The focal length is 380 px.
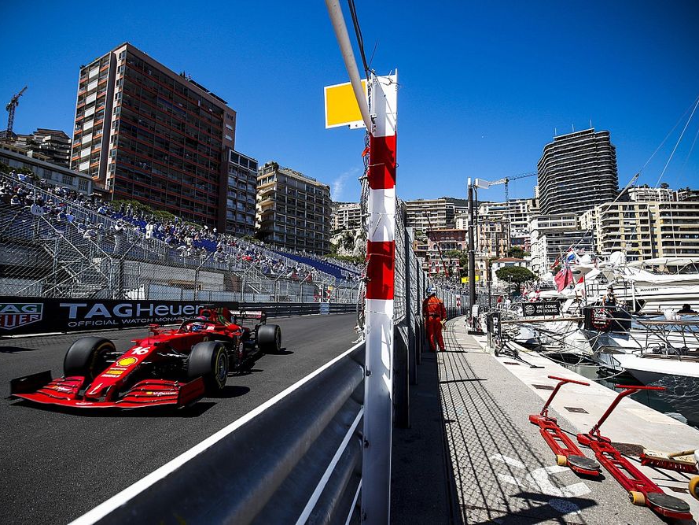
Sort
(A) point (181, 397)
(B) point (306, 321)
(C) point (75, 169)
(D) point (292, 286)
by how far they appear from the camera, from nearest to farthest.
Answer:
(A) point (181, 397) → (B) point (306, 321) → (D) point (292, 286) → (C) point (75, 169)

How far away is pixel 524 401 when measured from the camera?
5.17 m

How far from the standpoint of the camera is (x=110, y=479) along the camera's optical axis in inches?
90.5

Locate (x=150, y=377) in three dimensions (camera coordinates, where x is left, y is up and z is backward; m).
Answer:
(2.23, -1.29, -4.23)

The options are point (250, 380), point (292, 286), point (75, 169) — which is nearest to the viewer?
point (250, 380)

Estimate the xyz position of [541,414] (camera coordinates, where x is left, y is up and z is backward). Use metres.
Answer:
(-2.09, -1.66, -4.24)

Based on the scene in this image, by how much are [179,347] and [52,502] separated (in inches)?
104

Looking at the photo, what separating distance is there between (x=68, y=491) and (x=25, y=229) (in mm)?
8652

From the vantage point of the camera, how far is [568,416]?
4.55 meters

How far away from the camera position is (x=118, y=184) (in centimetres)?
4968

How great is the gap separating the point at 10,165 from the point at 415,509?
59550mm

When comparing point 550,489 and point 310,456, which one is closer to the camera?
point 310,456

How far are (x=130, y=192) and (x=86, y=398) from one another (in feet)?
183

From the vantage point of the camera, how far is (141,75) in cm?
5343

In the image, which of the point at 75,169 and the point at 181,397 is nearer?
the point at 181,397

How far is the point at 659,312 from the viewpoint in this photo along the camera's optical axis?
13.8 meters

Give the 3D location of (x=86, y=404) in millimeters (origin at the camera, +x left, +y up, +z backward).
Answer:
(2368, -1283, -3391)

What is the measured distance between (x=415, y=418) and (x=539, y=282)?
31958 millimetres

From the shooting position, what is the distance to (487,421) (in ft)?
14.2

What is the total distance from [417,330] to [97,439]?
193 inches

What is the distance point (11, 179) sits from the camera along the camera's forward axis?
14502 millimetres

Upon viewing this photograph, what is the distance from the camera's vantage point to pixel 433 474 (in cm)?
297
